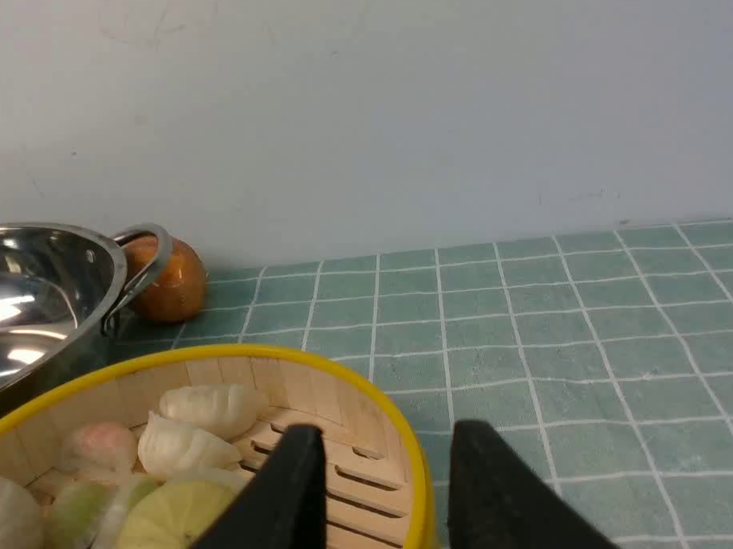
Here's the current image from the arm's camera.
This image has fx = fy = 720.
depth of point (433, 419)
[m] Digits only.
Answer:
0.405
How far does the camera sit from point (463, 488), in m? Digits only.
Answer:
0.104
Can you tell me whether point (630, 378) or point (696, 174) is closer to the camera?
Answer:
point (630, 378)
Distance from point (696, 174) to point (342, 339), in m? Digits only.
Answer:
0.298
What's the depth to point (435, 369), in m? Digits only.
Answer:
0.446
